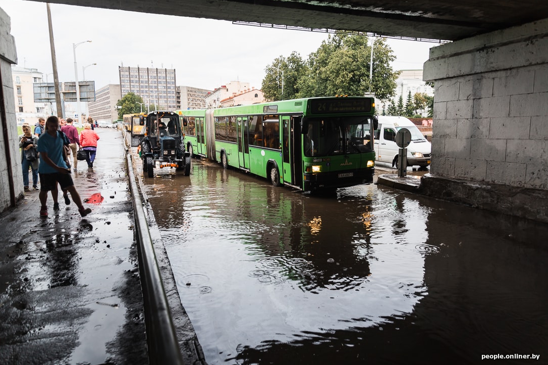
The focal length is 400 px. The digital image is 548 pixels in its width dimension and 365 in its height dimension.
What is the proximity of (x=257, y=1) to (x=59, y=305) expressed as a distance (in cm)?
663

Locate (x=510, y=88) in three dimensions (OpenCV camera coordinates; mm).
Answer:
(5535, -2205, 9245)

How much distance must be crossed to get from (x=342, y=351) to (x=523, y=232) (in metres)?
6.03

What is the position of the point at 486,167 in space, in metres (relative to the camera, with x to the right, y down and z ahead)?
(5.36, -0.37, 9.97)

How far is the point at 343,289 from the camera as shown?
17.0ft

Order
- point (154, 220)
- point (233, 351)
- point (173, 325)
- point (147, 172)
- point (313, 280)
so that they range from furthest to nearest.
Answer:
point (147, 172) > point (154, 220) > point (313, 280) > point (233, 351) > point (173, 325)

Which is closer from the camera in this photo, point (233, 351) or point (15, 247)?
point (233, 351)

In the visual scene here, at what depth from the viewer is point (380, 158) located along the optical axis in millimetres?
18689

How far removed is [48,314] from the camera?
4209 millimetres

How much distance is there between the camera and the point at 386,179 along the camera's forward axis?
542 inches

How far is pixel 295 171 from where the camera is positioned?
12125 millimetres

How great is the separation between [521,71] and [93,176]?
13904 millimetres

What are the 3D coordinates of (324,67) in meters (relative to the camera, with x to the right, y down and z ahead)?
(5.50, -12.61, 43.36)

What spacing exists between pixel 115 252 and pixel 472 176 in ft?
29.2

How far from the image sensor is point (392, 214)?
954 centimetres

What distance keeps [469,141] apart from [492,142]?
2.40 feet

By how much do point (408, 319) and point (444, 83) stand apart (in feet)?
28.7

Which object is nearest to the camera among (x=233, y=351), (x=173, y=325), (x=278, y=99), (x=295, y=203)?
(x=173, y=325)

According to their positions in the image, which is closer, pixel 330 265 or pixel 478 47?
pixel 330 265

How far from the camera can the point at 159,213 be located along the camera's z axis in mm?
9679

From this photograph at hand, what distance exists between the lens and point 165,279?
210 inches

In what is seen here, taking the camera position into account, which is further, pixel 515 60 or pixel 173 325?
pixel 515 60

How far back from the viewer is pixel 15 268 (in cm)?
552
